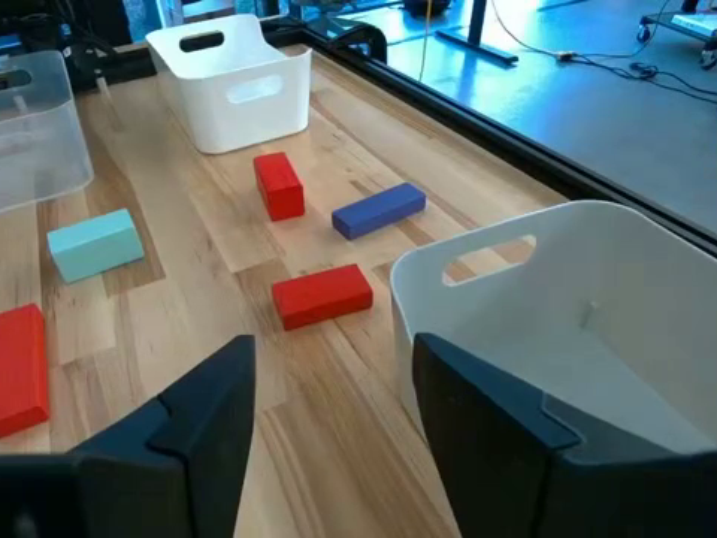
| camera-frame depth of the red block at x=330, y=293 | 31.0 cm |
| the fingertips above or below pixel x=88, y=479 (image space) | Above |
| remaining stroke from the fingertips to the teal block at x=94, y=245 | 23.8 cm |
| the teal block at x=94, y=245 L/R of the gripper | Left |
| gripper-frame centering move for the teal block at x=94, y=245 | Left: 15.7 cm, then down: 5.0 cm |
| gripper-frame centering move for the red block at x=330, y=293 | Right: 1.2 cm, then down: 6.7 cm |
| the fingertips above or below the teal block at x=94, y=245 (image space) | Below |
